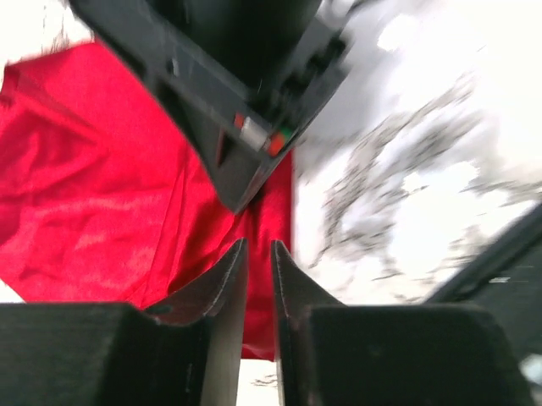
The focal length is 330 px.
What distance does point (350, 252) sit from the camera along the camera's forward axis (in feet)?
0.665

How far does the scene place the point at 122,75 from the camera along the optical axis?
220 mm

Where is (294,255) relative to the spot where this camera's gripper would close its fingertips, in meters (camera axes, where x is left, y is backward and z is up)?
(-0.020, -0.060, -0.012)

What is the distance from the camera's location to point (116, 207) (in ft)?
0.754

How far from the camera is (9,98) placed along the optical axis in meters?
0.239

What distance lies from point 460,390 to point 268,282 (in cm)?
18.5

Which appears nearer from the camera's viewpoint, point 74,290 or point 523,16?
point 523,16

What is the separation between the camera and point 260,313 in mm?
208

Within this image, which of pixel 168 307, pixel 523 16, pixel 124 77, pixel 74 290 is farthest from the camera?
pixel 74 290

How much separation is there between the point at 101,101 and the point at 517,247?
0.904 ft

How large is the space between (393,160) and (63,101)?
22.5cm

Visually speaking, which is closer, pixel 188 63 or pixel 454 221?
pixel 188 63

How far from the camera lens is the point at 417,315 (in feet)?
0.109

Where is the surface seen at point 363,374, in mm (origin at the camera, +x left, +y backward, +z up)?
(-8, -30, -15)

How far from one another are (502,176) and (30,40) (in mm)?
322

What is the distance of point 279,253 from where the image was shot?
12.5 centimetres

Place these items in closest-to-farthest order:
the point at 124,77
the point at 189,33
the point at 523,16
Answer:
the point at 189,33
the point at 523,16
the point at 124,77

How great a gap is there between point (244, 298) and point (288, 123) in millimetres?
68

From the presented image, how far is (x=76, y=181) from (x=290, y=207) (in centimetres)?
15.5

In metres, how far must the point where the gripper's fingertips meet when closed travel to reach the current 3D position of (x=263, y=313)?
0.076

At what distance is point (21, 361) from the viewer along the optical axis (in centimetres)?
3.1

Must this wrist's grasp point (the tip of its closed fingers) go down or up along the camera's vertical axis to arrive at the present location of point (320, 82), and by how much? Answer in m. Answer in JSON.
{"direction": "up", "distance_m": 0.067}

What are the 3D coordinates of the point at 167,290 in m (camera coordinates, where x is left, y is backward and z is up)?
(0.071, -0.223, -0.056)

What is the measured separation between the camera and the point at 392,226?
19.7cm

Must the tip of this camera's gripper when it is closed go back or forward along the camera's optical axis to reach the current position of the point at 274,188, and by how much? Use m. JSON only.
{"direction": "forward", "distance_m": 0.057}

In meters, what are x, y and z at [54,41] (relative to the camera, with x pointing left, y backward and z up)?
(0.153, -0.229, 0.116)

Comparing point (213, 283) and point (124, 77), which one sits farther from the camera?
point (124, 77)
